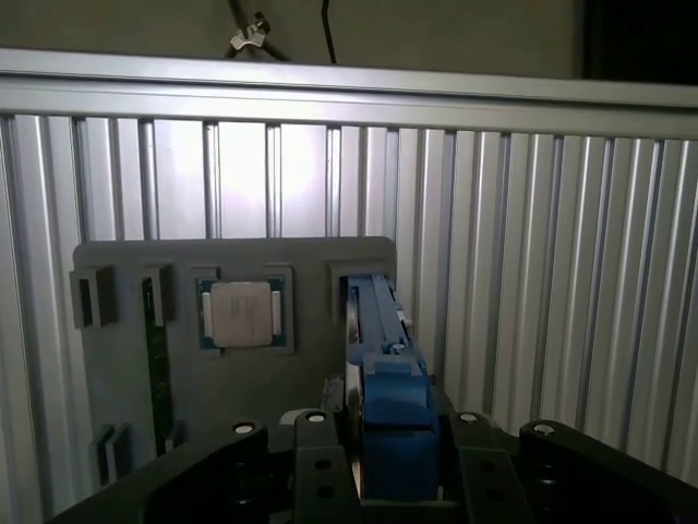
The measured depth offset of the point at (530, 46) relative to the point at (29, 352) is 0.76 meters.
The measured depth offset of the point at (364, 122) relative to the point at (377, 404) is 0.16 meters.
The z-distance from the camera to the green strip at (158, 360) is 0.28 meters.
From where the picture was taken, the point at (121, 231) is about 0.27 meters away.
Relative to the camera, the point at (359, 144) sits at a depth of 0.29 meters.
